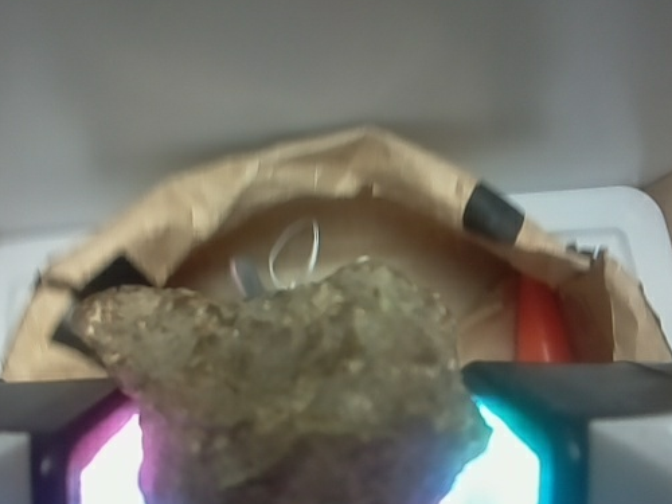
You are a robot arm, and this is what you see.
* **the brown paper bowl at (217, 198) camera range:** 0.15 m.
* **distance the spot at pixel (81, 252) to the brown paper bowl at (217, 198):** 0.05 m.
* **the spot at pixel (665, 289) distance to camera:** 0.26 m.
